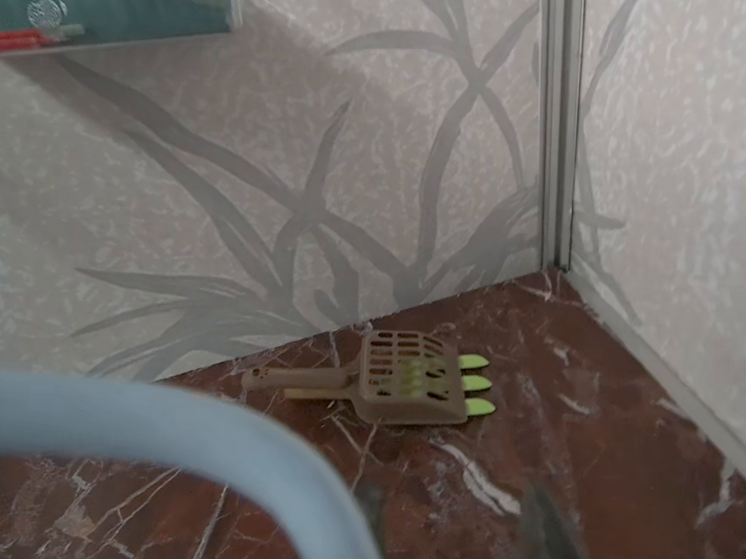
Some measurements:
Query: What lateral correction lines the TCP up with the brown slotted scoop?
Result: Roughly 4.4 centimetres left for the brown slotted scoop.
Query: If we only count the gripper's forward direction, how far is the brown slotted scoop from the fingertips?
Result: It's 27.3 centimetres.
